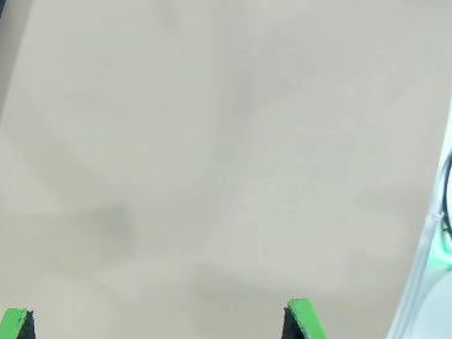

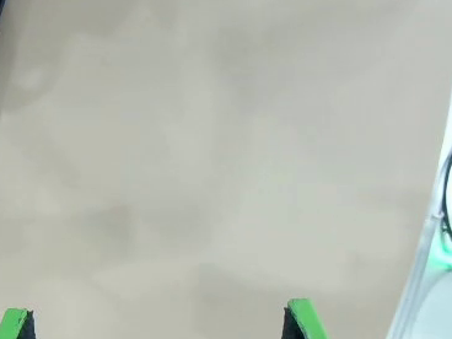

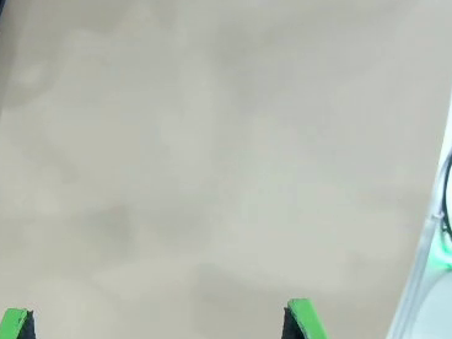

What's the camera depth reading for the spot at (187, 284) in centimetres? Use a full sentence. The camera's distance to the spot at (187, 284) comes out to 26.4 centimeters.
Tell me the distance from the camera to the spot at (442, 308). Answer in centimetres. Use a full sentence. Along the camera's viewing axis, the spot at (442, 308) is 44.7 centimeters out.
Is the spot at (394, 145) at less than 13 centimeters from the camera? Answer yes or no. No.
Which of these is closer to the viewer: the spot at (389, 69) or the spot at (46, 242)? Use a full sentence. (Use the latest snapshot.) Of the spot at (389, 69) and the spot at (46, 242), the lower depth value goes to the spot at (46, 242).
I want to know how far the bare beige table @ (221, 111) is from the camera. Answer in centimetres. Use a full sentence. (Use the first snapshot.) The z-distance from the camera to the bare beige table @ (221, 111) is 26.4 centimeters.
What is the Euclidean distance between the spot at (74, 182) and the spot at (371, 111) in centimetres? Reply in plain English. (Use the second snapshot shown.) Straight-line distance, the spot at (74, 182) to the spot at (371, 111): 19.8 centimeters.
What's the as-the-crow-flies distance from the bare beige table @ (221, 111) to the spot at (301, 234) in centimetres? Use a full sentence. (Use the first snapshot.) The bare beige table @ (221, 111) and the spot at (301, 234) are 9.3 centimeters apart.
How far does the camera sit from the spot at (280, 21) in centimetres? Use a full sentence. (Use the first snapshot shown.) The camera sees the spot at (280, 21) at a depth of 27.1 centimeters.
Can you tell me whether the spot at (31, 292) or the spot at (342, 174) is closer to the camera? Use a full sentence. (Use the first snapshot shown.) The spot at (31, 292) and the spot at (342, 174) differ in depth, and the closer of them is the spot at (31, 292).
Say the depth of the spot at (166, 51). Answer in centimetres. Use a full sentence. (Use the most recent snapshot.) The spot at (166, 51) sits 25.3 centimeters from the camera.
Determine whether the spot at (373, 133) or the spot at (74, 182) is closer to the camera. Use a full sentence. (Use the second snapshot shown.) In the depth comparison of the spot at (373, 133) and the spot at (74, 182), the closer one is the spot at (74, 182).
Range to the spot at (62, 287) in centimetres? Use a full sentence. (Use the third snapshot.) The spot at (62, 287) sits 24.4 centimeters from the camera.
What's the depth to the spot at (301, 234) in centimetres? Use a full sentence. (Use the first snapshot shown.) The camera's distance to the spot at (301, 234) comes out to 28.3 centimeters.
